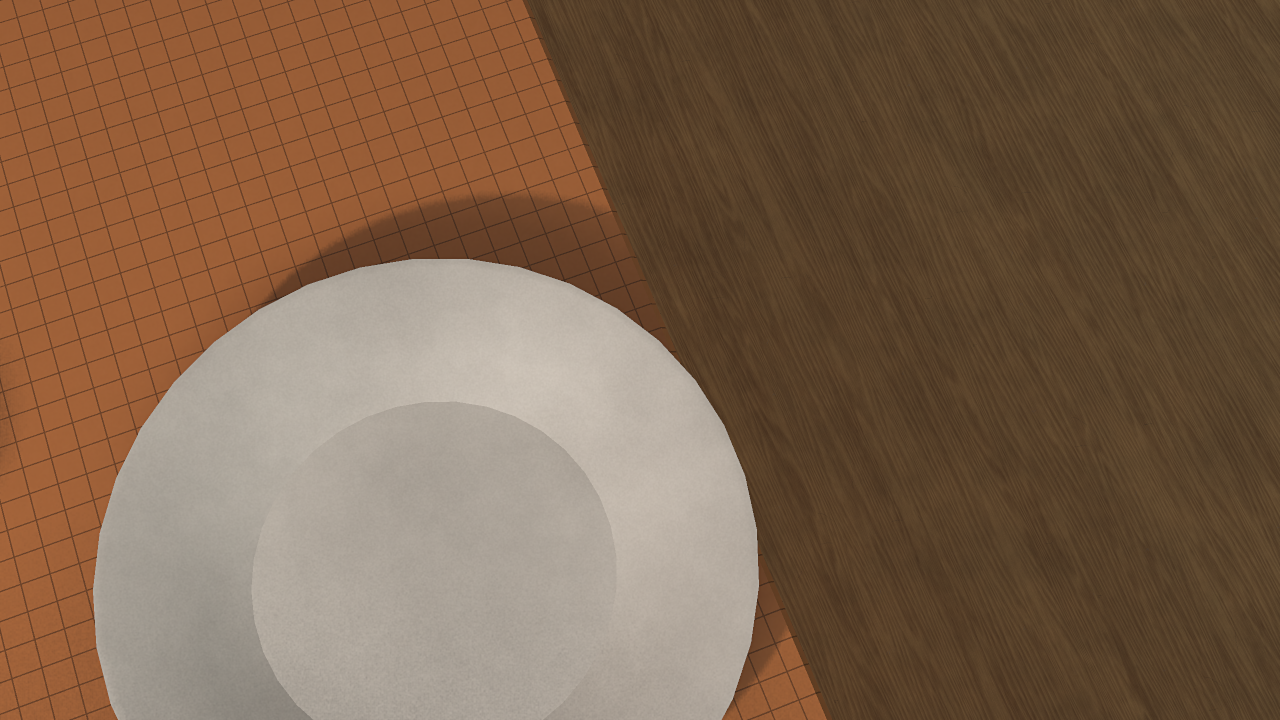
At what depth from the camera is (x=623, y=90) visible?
4.153 feet

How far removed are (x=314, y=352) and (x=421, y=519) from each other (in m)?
0.065

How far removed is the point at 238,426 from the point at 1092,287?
2.852ft

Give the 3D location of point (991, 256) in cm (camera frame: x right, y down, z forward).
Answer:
(27.8, -8.2, 121.8)

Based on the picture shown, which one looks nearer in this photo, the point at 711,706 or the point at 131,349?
the point at 711,706

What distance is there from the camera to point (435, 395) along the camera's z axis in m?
0.504

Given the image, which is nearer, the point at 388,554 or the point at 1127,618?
the point at 388,554

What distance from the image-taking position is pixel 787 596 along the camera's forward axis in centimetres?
111.8

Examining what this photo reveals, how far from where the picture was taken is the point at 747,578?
1.531 feet

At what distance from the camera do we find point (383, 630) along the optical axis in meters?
0.477

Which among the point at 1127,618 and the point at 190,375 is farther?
the point at 1127,618

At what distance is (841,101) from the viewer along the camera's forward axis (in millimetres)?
1266

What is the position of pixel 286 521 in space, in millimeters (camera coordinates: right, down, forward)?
(-112, 51, 489)

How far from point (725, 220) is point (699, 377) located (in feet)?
0.443

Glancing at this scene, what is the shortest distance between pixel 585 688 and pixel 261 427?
133 mm

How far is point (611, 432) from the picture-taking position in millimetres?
496

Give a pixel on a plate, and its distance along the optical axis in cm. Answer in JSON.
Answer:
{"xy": [429, 515], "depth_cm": 49.1}

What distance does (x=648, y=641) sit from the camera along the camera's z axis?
0.472m
